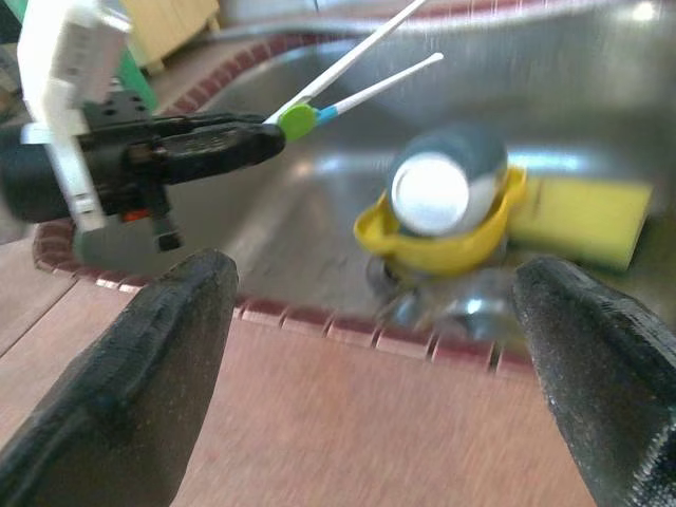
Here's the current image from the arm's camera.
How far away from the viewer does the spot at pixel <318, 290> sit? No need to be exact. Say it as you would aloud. Thirty-eight centimetres.
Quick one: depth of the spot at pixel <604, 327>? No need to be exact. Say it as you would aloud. Seven centimetres.
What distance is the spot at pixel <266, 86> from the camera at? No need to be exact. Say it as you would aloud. Forty-three centimetres.
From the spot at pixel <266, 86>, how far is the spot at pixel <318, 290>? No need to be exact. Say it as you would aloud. Twenty-one centimetres.
